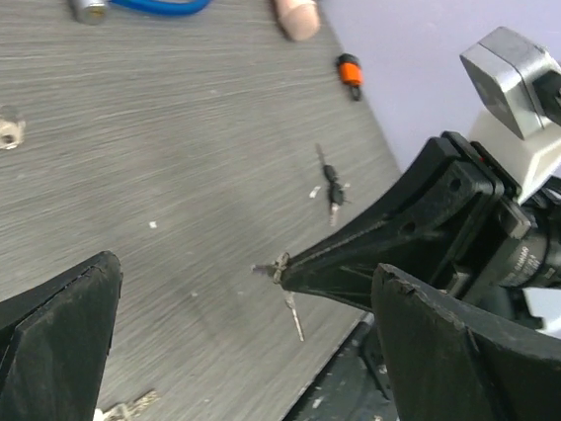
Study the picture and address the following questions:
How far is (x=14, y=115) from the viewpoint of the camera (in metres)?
0.268

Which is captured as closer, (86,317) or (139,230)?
(86,317)

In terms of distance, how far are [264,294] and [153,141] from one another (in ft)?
0.543

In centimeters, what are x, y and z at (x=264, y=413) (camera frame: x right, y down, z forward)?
(-1.3, 16.4, 33.9)

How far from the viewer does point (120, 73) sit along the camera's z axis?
1.143 feet

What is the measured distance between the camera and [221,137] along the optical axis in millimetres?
418

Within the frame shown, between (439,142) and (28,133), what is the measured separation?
0.255m

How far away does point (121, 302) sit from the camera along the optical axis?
0.280m

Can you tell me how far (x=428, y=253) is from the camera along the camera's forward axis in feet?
0.778

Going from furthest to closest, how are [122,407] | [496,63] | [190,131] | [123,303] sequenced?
[190,131] > [123,303] > [122,407] > [496,63]

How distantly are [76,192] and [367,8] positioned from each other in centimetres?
62.8

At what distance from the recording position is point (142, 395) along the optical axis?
0.268 metres

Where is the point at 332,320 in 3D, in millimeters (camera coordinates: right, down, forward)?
(54, 116, 450)

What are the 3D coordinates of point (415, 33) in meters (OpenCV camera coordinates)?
(0.218, -0.288, 0.709)

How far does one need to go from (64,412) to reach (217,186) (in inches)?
11.69

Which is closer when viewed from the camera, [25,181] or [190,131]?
[25,181]

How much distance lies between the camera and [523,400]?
69mm

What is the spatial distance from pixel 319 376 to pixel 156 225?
21.5cm

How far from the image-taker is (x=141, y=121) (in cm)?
34.8

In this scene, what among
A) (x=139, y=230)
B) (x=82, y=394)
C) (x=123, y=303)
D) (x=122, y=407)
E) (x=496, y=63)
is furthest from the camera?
(x=139, y=230)

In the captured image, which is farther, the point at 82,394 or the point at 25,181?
the point at 25,181

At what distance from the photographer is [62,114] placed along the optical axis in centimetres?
29.6

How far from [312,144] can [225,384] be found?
1.061ft
